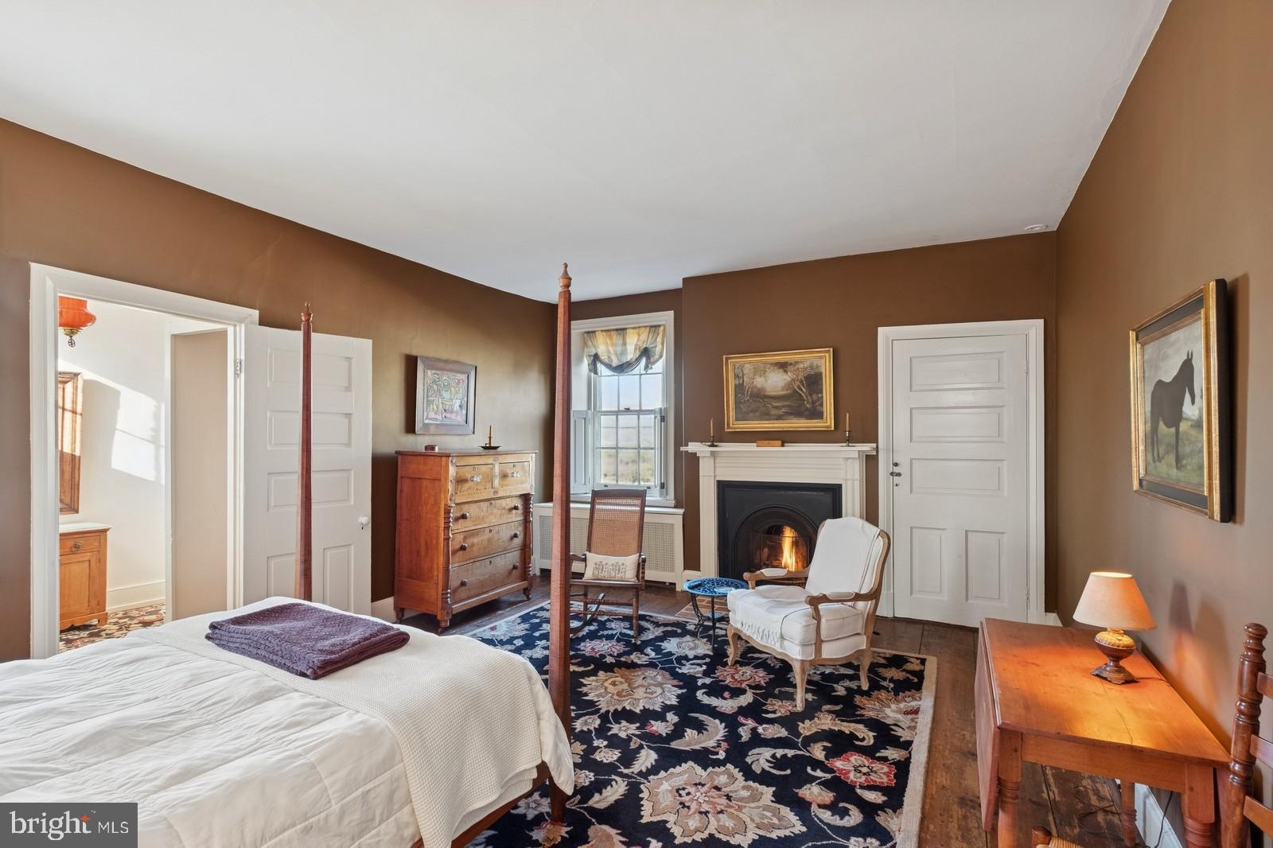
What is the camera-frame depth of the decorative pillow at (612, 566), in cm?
403.0
